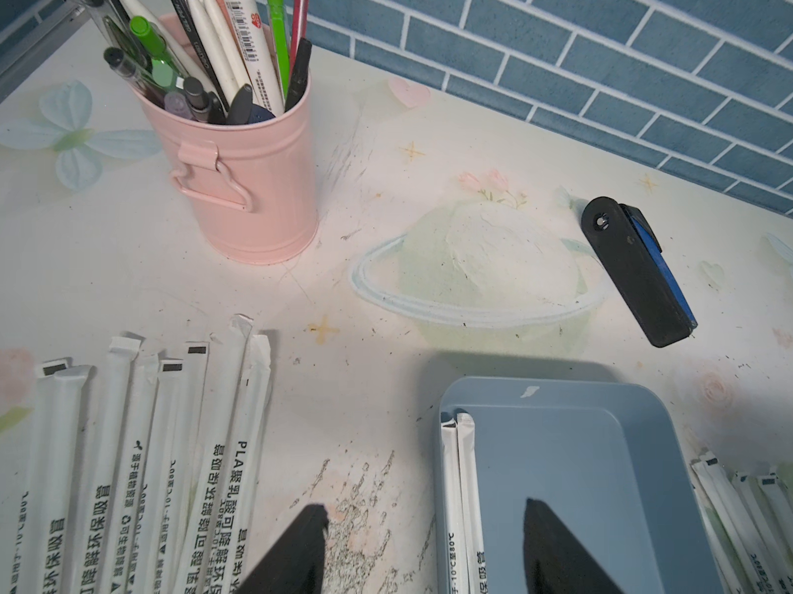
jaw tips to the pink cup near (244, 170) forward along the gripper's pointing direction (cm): 14
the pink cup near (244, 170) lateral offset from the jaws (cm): 10 to the left
